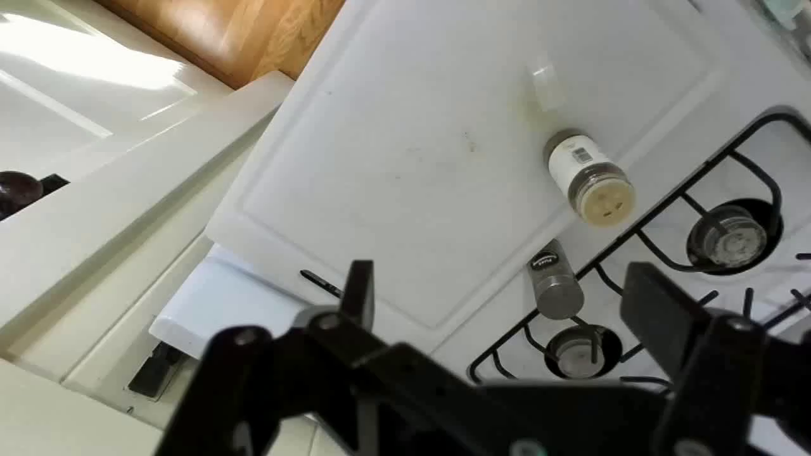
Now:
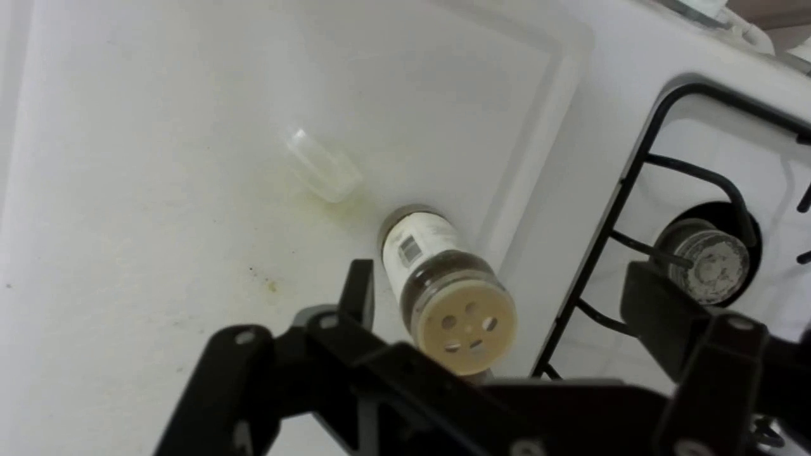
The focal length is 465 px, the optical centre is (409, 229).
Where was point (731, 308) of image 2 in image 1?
[735, 275]
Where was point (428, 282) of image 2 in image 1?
[592, 176]
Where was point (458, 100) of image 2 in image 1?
[636, 74]
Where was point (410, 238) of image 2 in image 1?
[582, 149]
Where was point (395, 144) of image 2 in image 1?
[585, 88]
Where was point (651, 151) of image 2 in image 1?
[737, 149]
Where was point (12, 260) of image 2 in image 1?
[340, 79]
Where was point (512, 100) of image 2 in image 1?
[668, 86]
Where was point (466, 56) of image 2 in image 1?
[655, 48]
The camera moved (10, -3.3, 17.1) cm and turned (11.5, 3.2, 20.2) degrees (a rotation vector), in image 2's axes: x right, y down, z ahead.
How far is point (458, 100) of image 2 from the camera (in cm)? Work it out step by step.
Same point in image 1: (636, 74)
Lens distortion: small
Without the rotation = (636, 74) rotated by (-11.5, -3.2, -20.2) degrees = (547, 115)
Disparity in x = 547 − 458 = 89 px
Pixels from centre = 547 − 409 = 138 px
Depth = (focal length × move right − pixels from centre × move ahead) / disparity = (465 × 10 − 138 × 17.1) / 89 = (4650 − 2359.8) / 89 = 2290.2 / 89 = 25.7 cm
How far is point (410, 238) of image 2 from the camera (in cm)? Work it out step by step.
Same point in image 1: (582, 149)
Lens distortion: small
Without the rotation = (582, 149) rotated by (-11.5, -3.2, -20.2) degrees = (529, 194)
Disparity in x = 529 − 410 = 119 px
Pixels from centre = 529 − 409 = 120 px
Depth = (focal length × move right − pixels from centre × move ahead) / disparity = (465 × 10 − 120 × 17.1) / 119 = (4650 − 2052) / 119 = 2598 / 119 = 21.8 cm
